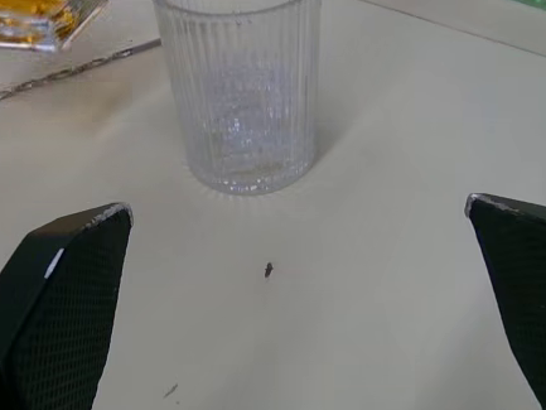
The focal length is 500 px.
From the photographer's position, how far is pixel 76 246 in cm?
7.4

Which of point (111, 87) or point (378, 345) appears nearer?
point (378, 345)

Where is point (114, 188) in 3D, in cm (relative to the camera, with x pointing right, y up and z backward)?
(-8.3, 0.8, -25.3)

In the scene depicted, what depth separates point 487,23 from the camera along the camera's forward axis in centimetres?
34.5

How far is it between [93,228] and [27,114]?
0.822ft

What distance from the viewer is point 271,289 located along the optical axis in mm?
212

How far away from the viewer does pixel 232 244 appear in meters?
0.229

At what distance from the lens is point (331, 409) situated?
0.177 m

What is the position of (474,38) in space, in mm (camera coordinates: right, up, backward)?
(138, 114, -335)

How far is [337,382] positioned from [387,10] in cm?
28.0

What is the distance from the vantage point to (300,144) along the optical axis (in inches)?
9.05

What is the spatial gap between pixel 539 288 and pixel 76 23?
0.784 ft

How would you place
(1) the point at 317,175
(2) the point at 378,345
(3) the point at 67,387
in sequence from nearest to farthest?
1. (3) the point at 67,387
2. (2) the point at 378,345
3. (1) the point at 317,175

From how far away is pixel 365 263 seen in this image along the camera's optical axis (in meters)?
0.220

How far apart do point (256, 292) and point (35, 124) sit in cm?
17.7

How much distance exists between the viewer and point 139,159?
0.266 meters

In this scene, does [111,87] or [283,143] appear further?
[111,87]

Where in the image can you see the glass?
(240,67)
